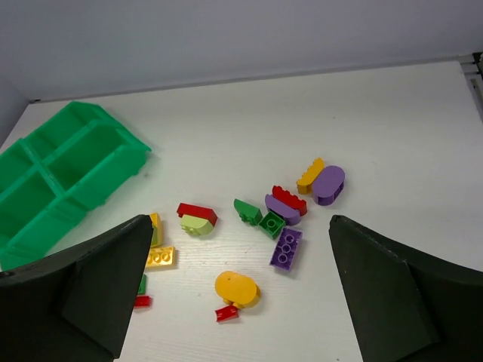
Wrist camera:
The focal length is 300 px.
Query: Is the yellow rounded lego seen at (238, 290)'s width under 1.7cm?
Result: No
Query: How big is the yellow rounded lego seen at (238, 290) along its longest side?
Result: Roughly 6.6cm
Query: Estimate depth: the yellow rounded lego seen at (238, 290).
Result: Roughly 41.9cm
